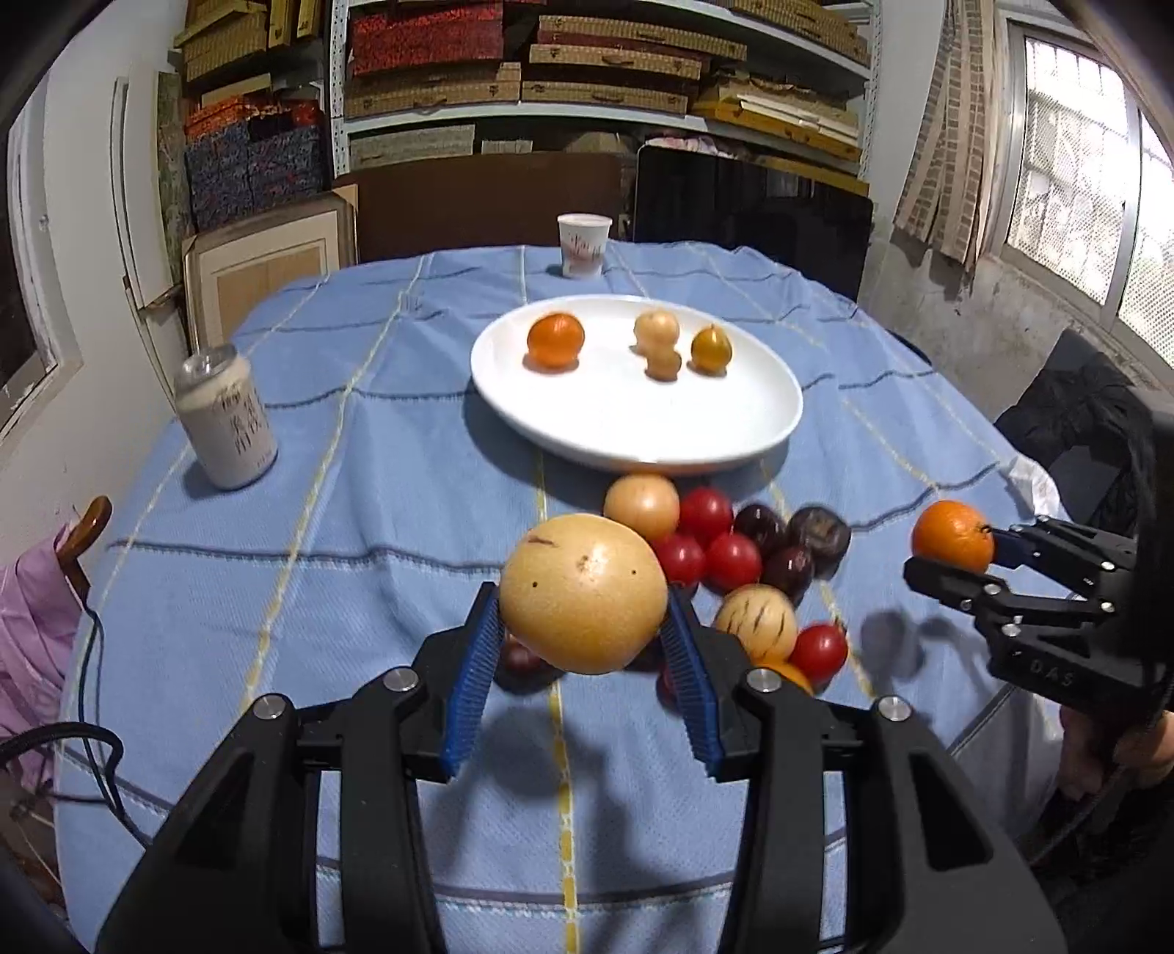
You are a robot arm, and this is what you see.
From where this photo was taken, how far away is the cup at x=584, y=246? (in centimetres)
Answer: Somewhere near 53.3 centimetres.
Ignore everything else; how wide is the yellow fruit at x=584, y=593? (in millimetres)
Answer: It measures about 42 millimetres.
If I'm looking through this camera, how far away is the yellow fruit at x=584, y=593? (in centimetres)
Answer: 10.3 centimetres.
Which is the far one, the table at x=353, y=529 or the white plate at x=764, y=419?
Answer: The white plate.
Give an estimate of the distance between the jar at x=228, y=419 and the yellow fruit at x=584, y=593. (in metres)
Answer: Around 0.271 metres, point to point.
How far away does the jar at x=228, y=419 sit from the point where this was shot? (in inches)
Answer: The jar at x=228, y=419 sits about 9.0 inches away.
